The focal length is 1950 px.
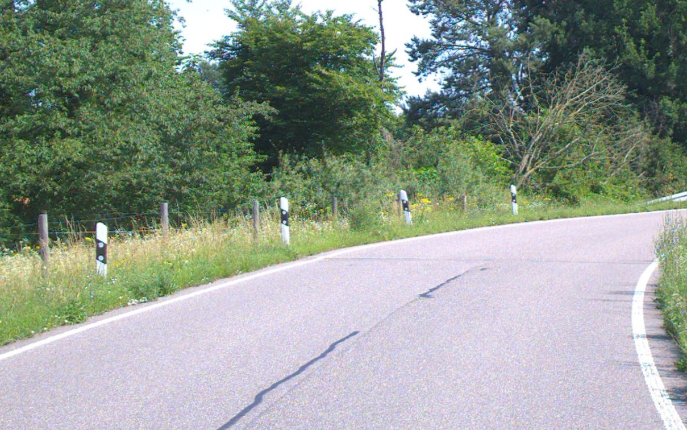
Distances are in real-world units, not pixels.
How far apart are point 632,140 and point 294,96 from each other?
58.3 ft

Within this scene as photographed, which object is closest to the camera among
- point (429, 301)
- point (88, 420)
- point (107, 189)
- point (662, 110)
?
point (88, 420)

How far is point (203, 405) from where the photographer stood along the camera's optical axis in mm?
13007

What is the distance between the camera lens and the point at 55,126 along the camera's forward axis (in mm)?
54428

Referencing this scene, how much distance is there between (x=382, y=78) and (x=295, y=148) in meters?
3.63

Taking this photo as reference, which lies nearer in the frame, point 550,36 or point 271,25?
point 271,25

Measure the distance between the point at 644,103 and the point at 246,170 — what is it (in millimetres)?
26026

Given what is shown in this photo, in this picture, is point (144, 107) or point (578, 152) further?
point (578, 152)

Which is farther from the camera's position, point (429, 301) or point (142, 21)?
point (142, 21)

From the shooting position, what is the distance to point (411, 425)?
1197 centimetres

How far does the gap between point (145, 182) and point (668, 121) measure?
29378 millimetres

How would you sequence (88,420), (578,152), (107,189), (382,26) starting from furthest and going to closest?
(578,152)
(382,26)
(107,189)
(88,420)

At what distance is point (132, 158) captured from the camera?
5340 cm

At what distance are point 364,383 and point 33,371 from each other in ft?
10.1

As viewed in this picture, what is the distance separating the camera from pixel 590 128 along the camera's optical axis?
72.6m

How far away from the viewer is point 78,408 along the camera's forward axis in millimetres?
13177

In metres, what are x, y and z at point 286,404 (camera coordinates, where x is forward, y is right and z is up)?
(12.90, -0.38, -1.25)

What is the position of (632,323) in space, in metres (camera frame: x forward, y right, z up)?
(19.90, 2.96, -1.11)

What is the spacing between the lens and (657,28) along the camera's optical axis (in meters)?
75.8

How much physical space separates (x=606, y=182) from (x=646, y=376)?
174 ft

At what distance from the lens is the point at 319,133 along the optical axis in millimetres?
61357

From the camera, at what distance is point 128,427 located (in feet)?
39.5

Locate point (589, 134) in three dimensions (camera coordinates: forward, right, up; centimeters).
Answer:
(6924, 877, 286)
